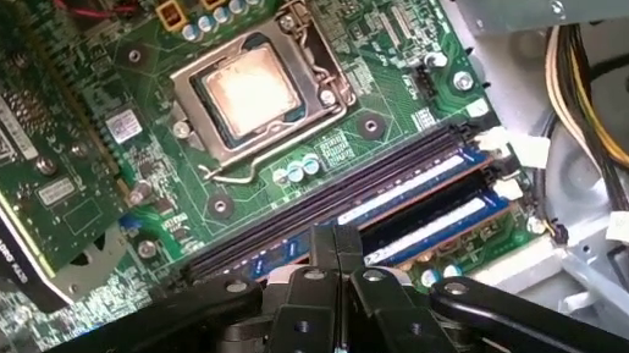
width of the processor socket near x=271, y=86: 51 mm
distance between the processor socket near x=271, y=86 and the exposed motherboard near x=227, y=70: 20 mm
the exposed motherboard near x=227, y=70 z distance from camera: 202 mm
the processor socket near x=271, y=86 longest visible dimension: 74 mm
